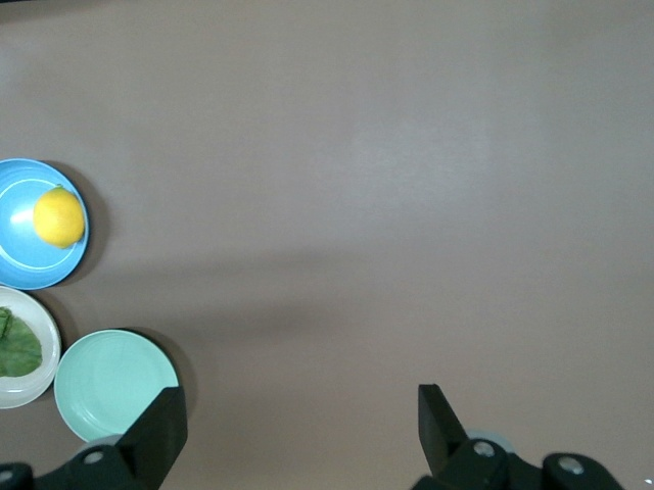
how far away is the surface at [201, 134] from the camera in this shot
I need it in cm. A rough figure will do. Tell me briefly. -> About 59cm.
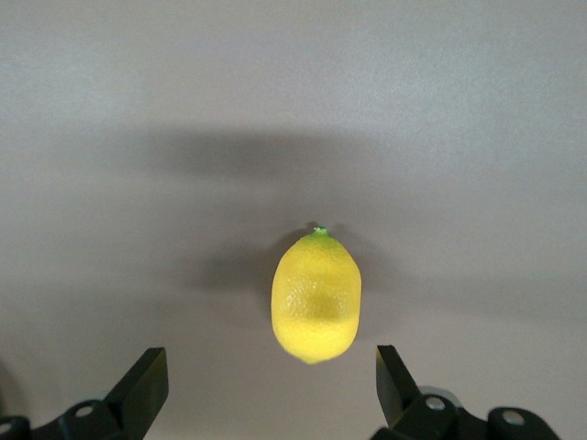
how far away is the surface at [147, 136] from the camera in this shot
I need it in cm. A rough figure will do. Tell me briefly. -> About 26cm.
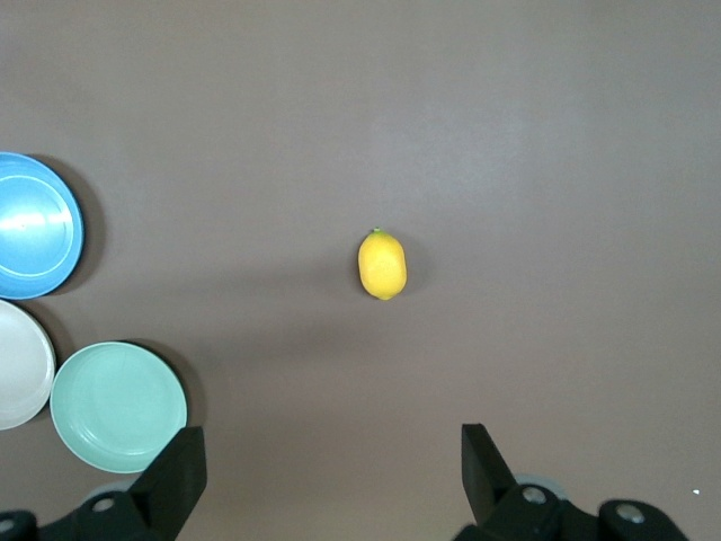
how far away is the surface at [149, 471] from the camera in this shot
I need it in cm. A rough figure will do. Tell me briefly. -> About 12cm.
